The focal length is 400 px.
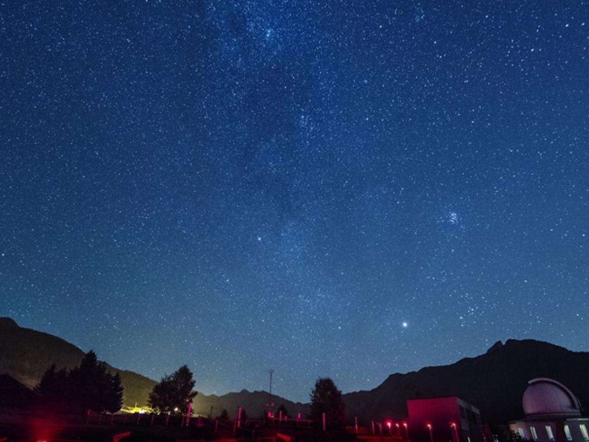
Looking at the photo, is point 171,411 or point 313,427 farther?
point 171,411

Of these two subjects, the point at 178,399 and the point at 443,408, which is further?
the point at 178,399

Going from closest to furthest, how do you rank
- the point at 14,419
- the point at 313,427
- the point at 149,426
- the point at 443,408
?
the point at 14,419 → the point at 149,426 → the point at 313,427 → the point at 443,408

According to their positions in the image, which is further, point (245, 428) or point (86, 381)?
point (86, 381)

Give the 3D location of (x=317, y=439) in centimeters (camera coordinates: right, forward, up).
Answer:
(159, 2614, -1441)

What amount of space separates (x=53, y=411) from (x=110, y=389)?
2051cm

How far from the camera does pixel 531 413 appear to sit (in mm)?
49043

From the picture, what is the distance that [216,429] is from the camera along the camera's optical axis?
2915 centimetres

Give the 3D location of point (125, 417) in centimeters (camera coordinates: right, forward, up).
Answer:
(-1405, 3395, -1649)

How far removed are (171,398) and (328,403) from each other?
3032 centimetres

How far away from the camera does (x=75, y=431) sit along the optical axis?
863 inches

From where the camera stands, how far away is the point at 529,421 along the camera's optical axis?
4786cm

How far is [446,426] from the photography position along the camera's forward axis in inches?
1719

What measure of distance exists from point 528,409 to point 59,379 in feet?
210

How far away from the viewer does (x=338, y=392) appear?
79442 mm

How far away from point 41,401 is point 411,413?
43355 mm

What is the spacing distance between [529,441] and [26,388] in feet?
177

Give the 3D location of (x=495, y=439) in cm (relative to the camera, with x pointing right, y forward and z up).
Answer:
(2409, 4631, -2605)

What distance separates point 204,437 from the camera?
24.1m

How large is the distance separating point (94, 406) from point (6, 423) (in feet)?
139

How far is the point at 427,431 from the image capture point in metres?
44.9

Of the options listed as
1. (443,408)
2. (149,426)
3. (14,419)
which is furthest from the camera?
(443,408)

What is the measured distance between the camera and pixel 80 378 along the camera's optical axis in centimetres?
5958
